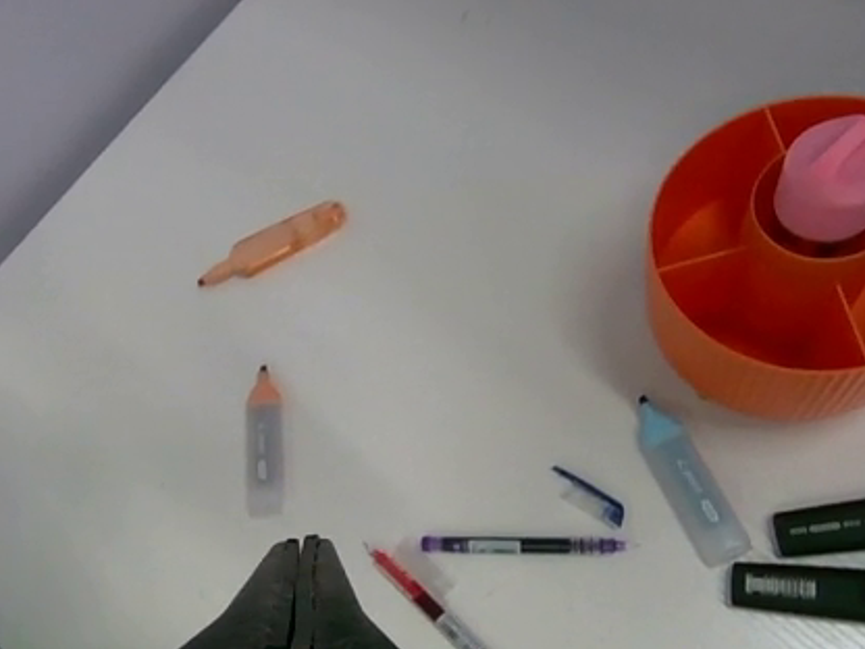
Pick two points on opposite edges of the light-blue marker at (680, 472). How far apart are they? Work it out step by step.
True size ≈ 10.0 cm
Edges: (638, 401), (731, 558)
Size in pixels = √((731 - 638)² + (558 - 401)²) = 182 px
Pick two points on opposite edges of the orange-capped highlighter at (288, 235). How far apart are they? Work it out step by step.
True size ≈ 11.8 cm
Edges: (198, 283), (343, 207)
Size in pixels = √((343 - 198)² + (283 - 207)²) = 164 px
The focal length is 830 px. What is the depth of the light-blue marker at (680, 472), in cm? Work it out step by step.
Distance from the camera = focal length · true size / size in pixels = 830 · 10.0 / 182 = 45.6 cm
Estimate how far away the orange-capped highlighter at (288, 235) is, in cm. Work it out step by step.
Distance from the camera = focal length · true size / size in pixels = 830 · 11.8 / 164 = 59.7 cm
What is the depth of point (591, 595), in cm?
45.6
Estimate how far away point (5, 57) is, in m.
0.598
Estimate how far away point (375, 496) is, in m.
0.513
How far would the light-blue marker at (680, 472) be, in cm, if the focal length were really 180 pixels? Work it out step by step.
Distance from the camera = focal length · true size / size in pixels = 180 · 10.0 / 182 = 9.9 cm
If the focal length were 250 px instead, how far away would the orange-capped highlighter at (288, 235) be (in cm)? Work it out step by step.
Distance from the camera = focal length · true size / size in pixels = 250 · 11.8 / 164 = 18.0 cm
